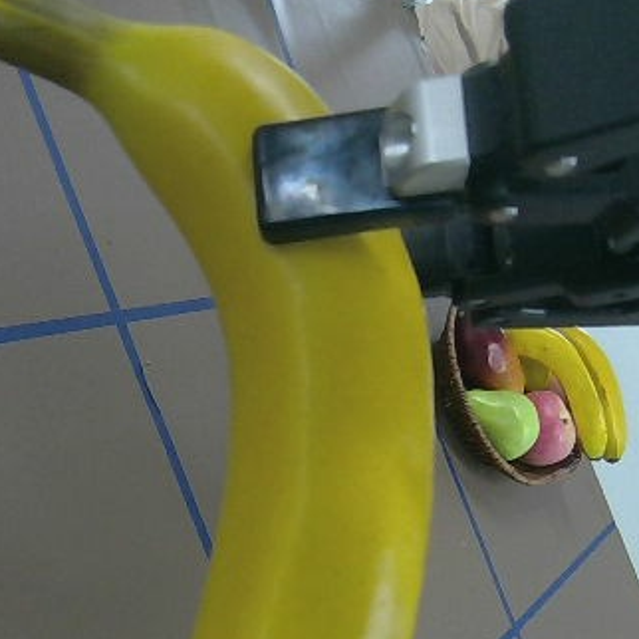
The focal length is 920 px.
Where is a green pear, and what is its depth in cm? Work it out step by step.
Pixel: (509, 415)
Edge pixels: (493, 392), (528, 450)
Size in the image = sqrt((528 - 493)^2 + (450 - 392)^2) = 68 px
Actual size: about 7.1 cm
Distance from the camera = focal length * actual size / size in the image = 920 * 7.1 / 68 = 96.1 cm
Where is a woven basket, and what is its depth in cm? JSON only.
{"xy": [451, 389], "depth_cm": 96.1}
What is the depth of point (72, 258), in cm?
64.4
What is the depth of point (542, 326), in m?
0.23
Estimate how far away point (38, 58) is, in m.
0.19
